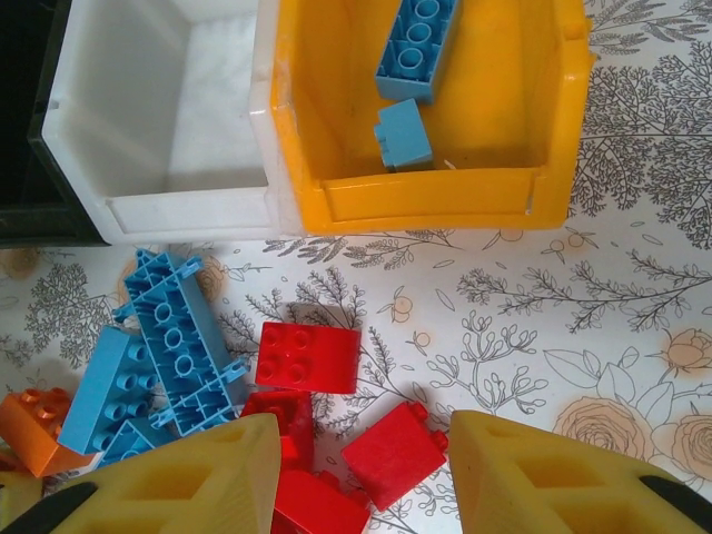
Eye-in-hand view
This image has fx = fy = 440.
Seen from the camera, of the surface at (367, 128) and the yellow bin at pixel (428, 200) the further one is the surface at (367, 128).
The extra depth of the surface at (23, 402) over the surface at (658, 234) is 3.3 cm.
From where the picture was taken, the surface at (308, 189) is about 19.8 cm away.
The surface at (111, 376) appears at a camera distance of 22.2 cm.
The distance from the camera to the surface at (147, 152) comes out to 26.4 cm.
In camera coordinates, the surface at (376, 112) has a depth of 25.0 cm.
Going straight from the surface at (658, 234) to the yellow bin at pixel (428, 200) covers 11.1 cm.
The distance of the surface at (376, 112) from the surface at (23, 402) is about 25.4 cm.
